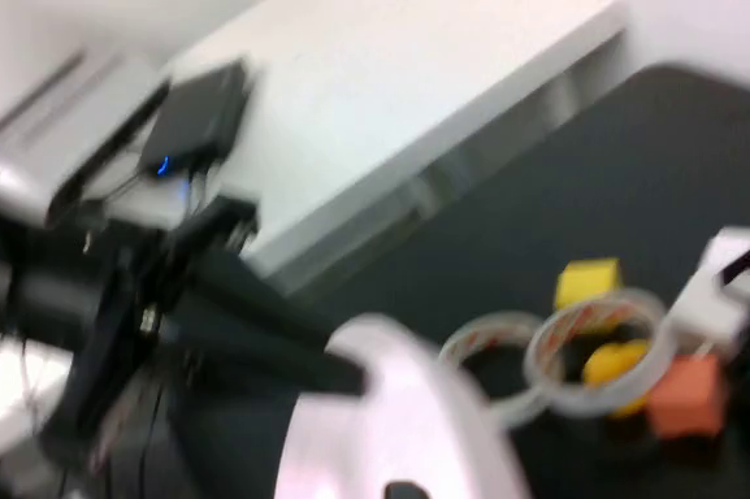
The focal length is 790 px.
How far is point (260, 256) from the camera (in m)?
0.802
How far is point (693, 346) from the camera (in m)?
0.502
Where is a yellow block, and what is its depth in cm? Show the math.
Location: (586, 278)
Endpoints: (557, 288), (617, 267)
Size in pixels = sqrt((617 - 557)**2 + (288 - 267)**2) = 64 px
Physical size ~ 4.4 cm
Distance from the camera = focal length * physical size / size in pixels = 790 * 4.4 / 64 = 54.3 cm
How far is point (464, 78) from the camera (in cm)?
85.1
